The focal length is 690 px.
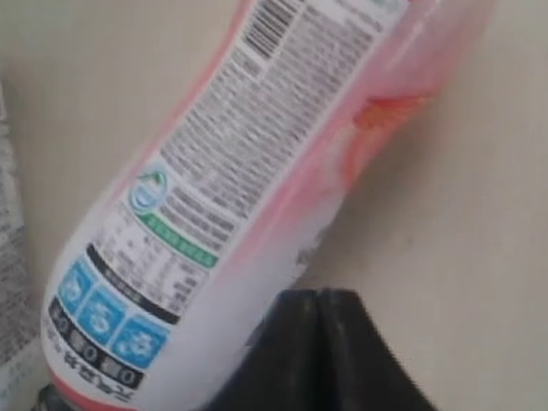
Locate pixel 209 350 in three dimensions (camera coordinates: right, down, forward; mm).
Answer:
(-17, 39, 194)

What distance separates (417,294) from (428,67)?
98 mm

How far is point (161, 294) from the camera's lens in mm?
186

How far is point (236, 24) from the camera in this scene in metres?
0.184

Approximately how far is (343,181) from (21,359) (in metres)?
0.127

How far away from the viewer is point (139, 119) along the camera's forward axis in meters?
0.246

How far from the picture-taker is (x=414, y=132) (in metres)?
0.232

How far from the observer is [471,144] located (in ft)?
0.756

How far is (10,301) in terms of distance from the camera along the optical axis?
23.6cm

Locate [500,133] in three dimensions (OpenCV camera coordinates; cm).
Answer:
(7.6, -2.4, 22.8)

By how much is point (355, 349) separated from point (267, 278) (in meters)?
0.098

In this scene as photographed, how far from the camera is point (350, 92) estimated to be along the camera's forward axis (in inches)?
6.76

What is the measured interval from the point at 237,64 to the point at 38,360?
0.134 meters

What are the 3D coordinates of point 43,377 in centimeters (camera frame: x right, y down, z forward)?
(-7.9, 5.9, 25.1)

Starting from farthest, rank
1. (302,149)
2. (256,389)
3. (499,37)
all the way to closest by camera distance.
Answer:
(499,37), (302,149), (256,389)

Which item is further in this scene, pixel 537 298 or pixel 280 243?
pixel 537 298

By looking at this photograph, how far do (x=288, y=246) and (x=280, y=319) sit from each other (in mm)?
87

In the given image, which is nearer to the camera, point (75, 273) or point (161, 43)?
point (75, 273)

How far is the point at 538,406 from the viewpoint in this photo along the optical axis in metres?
0.247

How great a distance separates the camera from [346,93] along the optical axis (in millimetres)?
172

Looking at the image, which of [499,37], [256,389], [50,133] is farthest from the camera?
[50,133]

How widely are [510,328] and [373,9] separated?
13.4 centimetres
